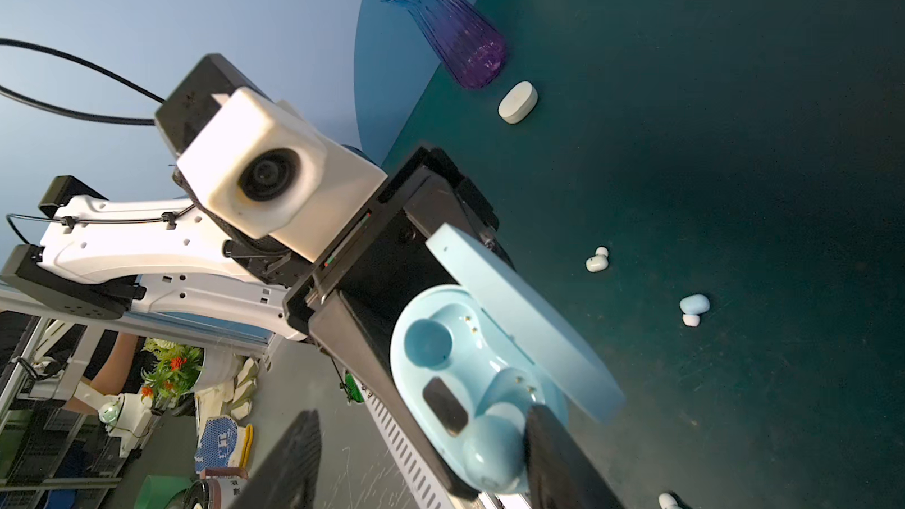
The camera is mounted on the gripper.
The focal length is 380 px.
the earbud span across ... 1.5 centimetres.
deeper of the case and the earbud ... The case.
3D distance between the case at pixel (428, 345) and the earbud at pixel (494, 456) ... 3.3 centimetres.
